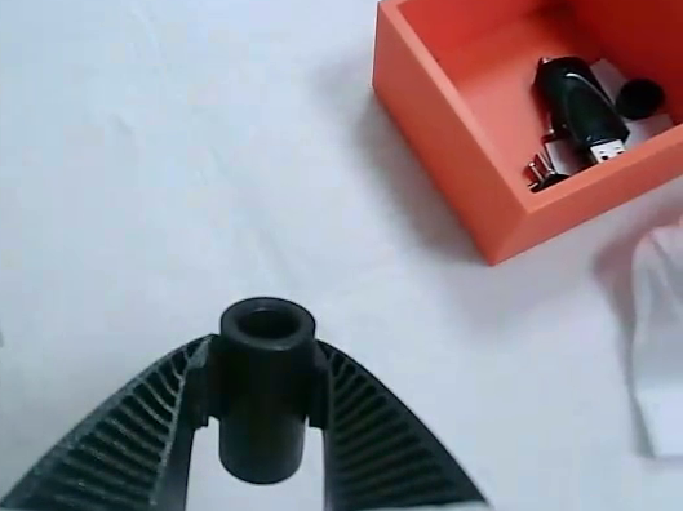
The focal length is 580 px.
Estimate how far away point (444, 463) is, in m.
0.094
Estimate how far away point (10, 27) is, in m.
0.309
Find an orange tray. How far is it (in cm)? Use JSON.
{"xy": [501, 114], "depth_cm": 25.5}
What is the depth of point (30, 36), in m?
0.305
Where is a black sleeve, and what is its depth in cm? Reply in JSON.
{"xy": [264, 407], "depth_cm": 13.0}
